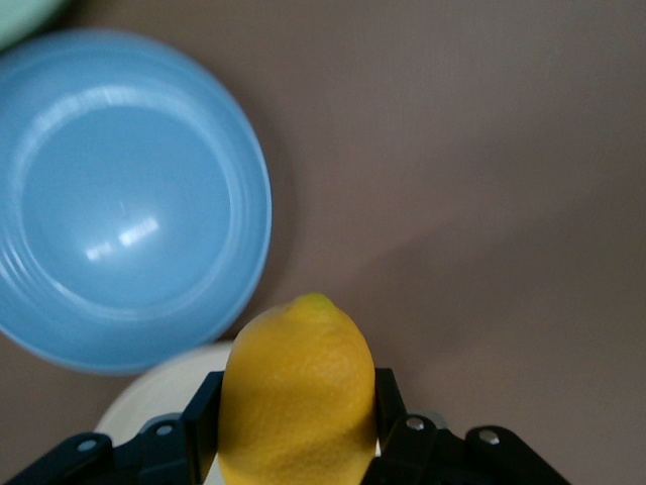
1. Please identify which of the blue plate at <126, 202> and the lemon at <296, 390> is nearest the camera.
The closer one is the lemon.
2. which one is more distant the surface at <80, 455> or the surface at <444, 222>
The more distant is the surface at <444, 222>.
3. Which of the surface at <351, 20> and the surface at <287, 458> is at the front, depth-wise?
The surface at <287, 458> is closer.
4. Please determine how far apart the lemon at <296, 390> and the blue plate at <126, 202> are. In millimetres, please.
Roughly 182 millimetres in a straight line.
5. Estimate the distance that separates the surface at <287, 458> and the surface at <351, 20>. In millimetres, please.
I get 244 millimetres.
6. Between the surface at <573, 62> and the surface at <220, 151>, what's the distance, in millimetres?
Around 230 millimetres, point to point.
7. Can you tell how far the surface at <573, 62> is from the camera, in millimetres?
Close to 246 millimetres.
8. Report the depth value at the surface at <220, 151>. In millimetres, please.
238 millimetres.
